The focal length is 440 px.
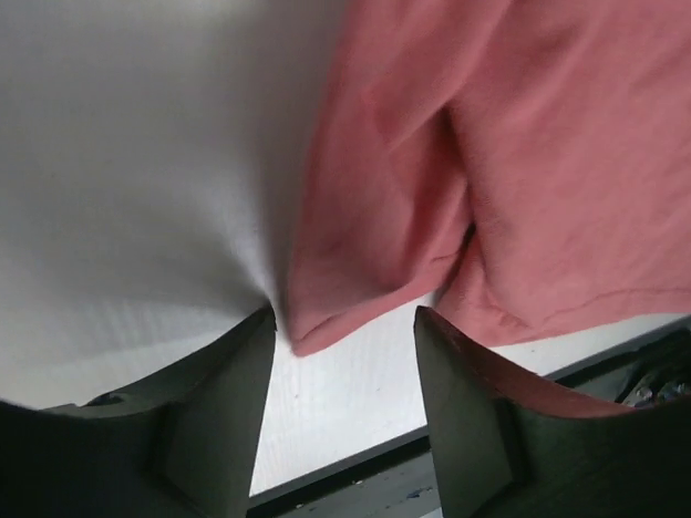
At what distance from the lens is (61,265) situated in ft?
0.358

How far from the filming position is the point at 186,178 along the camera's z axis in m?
0.108

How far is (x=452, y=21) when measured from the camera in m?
0.107

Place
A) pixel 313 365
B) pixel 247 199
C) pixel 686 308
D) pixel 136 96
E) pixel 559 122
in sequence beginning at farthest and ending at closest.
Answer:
1. pixel 686 308
2. pixel 313 365
3. pixel 559 122
4. pixel 247 199
5. pixel 136 96

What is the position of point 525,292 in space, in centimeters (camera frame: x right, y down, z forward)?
(8.2, 1.6, 20.0)

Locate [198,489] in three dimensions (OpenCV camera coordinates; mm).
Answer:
(-27, 42, 77)

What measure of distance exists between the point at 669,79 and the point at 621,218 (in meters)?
0.066

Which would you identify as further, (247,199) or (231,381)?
(247,199)

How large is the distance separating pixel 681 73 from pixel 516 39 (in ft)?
0.269

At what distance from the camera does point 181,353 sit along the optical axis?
146 millimetres

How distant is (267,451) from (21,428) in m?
0.189

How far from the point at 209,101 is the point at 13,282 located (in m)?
0.067

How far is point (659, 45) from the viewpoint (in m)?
0.142

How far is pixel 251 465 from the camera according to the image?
0.389 feet

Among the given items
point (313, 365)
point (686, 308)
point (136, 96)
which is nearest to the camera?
point (136, 96)

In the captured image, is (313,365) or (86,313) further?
(313,365)

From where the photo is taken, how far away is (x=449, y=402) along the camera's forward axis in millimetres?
100

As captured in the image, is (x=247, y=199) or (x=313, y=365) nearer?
(x=247, y=199)

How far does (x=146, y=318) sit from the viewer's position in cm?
13.0

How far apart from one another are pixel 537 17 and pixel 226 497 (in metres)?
0.143

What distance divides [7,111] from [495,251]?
15.4 cm

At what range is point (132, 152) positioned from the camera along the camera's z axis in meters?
0.099

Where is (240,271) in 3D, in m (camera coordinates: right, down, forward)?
(-0.033, 0.004, 0.134)
